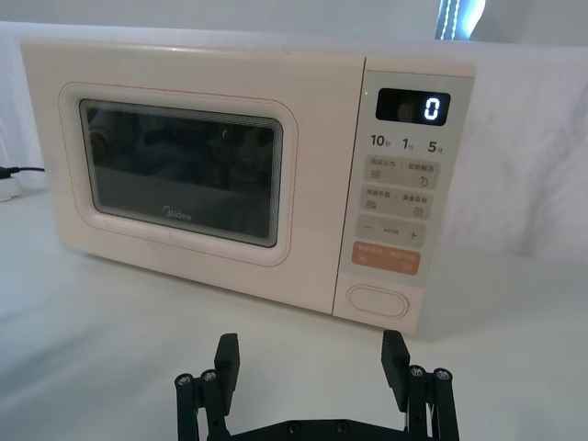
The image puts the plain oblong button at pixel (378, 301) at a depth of 341mm.
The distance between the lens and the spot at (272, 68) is 295mm.
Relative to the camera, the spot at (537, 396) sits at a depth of 302mm.
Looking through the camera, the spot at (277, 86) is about 299mm away.
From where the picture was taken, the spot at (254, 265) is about 372mm away.
